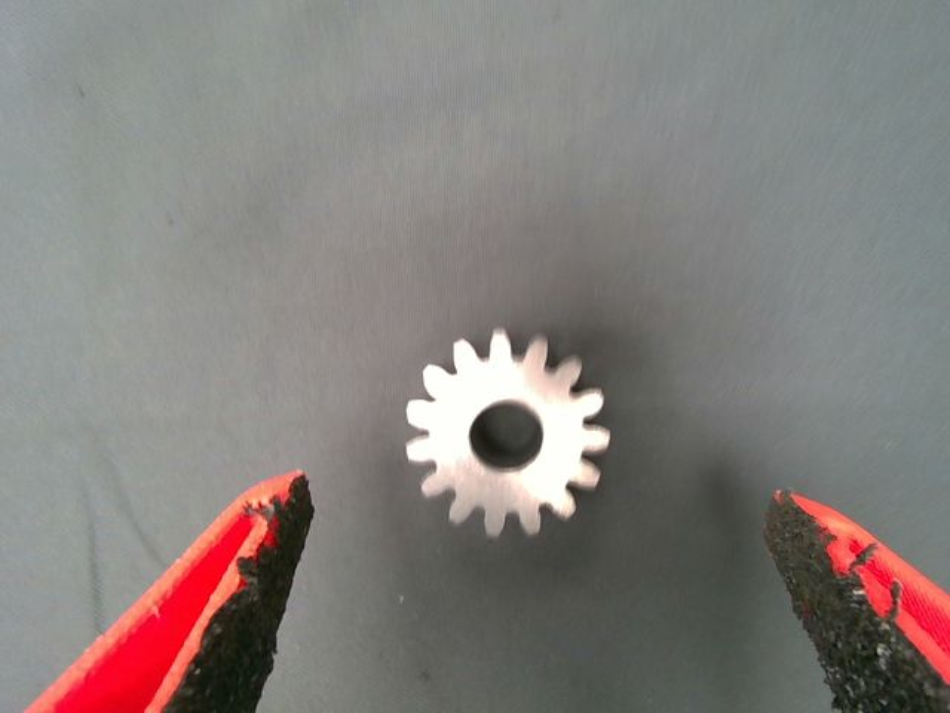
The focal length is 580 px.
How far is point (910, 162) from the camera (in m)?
0.14
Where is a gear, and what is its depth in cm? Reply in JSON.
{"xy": [496, 379], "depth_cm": 12.1}
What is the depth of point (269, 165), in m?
0.14
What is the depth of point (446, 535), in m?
0.15
